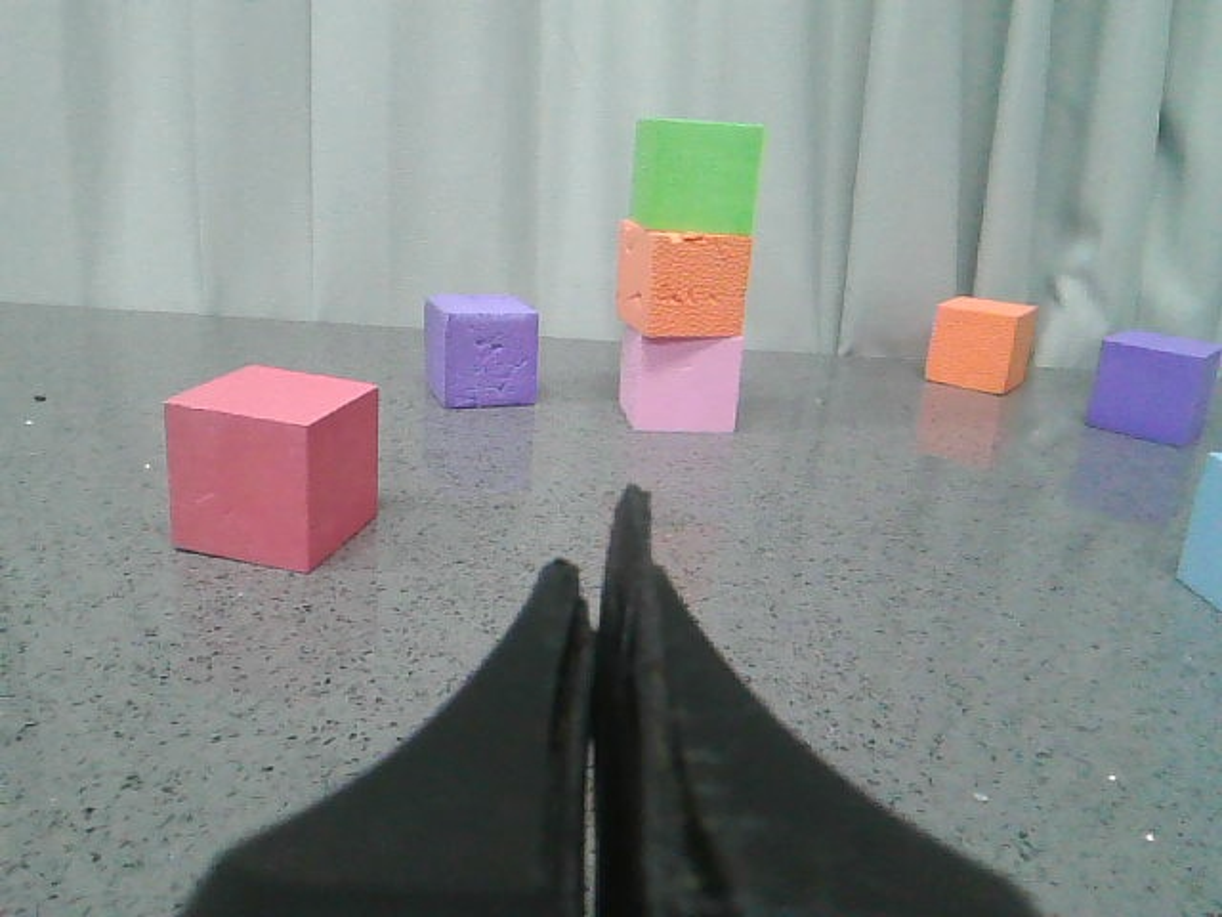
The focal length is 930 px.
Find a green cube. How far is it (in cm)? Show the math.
Position in the image: (694, 167)
Edge pixels: (635, 172), (757, 180)
Size in the image = √((757 - 635)² + (180 - 172)²) = 122 px
Real size ≈ 6.9 cm
Depth = focal length · real size / size in the image = 930 · 6.9 / 122 = 52.6 cm
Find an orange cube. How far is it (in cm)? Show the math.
Position in the image: (982, 339)
Edge pixels: (932, 336), (1030, 352)
Size in the image = √((1030 - 932)² + (352 - 336)²) = 99 px
Real size ≈ 7.7 cm
Depth = focal length · real size / size in the image = 930 · 7.7 / 99 = 72.3 cm
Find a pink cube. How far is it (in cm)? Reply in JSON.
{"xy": [270, 447], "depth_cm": 35.0}
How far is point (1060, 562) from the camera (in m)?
0.420
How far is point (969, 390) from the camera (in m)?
0.709
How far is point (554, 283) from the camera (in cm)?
78.3
